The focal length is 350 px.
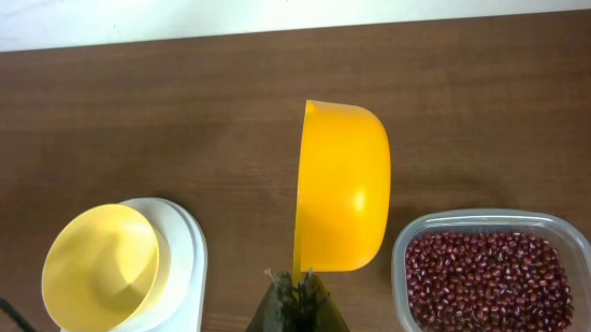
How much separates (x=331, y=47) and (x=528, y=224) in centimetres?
32.5

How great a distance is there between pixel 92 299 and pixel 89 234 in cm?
6.5

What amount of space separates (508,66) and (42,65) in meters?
0.692

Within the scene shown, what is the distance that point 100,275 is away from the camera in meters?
0.370

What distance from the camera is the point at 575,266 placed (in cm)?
28.7

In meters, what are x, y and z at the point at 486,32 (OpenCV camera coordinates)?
(0.256, -0.179, 0.457)

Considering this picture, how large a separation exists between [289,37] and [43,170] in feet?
1.286

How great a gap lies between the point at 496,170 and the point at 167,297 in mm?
382

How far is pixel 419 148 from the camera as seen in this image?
0.412 m

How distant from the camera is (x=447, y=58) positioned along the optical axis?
45.1cm

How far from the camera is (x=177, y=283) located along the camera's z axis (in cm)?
36.1

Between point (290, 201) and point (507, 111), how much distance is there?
11.13 inches

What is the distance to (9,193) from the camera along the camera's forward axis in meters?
0.480

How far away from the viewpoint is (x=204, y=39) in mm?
529

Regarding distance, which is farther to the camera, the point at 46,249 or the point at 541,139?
the point at 46,249

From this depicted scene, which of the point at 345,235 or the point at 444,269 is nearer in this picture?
the point at 345,235

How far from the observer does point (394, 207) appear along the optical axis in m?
0.391

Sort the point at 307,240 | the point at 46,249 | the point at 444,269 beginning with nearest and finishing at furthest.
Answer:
the point at 307,240, the point at 444,269, the point at 46,249

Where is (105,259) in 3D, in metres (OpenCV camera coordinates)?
(-0.203, 0.100, 0.376)

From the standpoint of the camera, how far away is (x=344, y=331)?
6.3cm

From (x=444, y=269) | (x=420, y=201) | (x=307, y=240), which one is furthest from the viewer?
(x=420, y=201)

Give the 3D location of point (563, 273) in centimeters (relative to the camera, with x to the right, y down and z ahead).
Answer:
(23.5, 9.4, 29.9)
